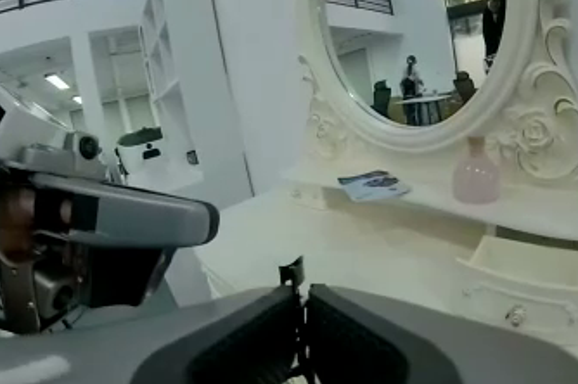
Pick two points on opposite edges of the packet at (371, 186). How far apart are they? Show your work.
Real size ≈ 12.6 cm
Endpoints: (342, 189), (404, 183)
Size in pixels = √((404 − 342)² + (189 − 183)²) = 62 px
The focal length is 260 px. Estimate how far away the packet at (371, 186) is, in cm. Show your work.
Depth = focal length × real size / size in pixels = 260 × 12.6 / 62 = 52.8 cm
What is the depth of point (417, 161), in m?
0.53
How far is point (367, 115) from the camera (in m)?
0.62
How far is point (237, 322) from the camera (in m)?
0.07
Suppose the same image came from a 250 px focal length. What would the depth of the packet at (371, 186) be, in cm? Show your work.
Depth = focal length × real size / size in pixels = 250 × 12.6 / 62 = 50.8 cm
